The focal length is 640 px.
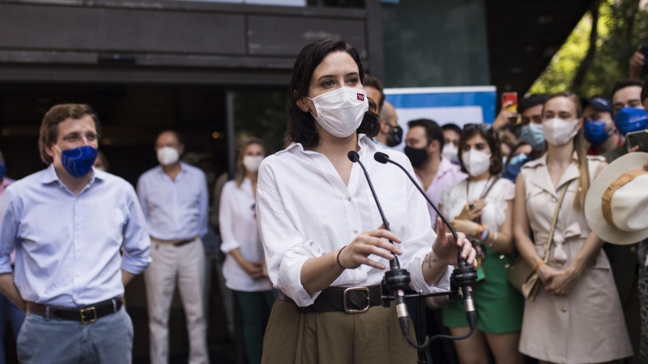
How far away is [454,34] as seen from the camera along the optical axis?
27.4 feet

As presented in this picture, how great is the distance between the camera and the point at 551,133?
4492 millimetres

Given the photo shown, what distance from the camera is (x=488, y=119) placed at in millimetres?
6246

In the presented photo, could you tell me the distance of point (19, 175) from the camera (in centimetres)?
1209

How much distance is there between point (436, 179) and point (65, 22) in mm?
3962

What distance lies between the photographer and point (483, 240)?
4559mm

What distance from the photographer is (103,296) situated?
12.5 ft

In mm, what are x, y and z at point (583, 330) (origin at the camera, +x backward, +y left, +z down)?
(-4211, -1696, 971)

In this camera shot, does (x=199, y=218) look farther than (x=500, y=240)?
Yes

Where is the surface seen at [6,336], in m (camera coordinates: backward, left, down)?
(-8.95, 4.40, 2.14)

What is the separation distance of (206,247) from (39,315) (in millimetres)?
4509

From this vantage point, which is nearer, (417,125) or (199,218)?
(417,125)

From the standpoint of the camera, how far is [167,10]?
22.1ft

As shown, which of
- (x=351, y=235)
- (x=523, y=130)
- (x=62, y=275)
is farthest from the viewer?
(x=523, y=130)

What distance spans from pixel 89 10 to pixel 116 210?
10.6 ft

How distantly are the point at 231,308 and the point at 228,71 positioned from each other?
118 inches

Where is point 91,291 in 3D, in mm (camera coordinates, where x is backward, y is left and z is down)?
(-3768, 1356, 641)

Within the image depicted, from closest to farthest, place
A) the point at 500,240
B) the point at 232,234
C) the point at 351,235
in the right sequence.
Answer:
the point at 351,235 → the point at 500,240 → the point at 232,234

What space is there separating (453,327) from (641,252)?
4.45ft

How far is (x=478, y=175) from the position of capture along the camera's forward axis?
193 inches

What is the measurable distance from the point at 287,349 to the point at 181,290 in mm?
4639

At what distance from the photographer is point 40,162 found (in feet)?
37.2
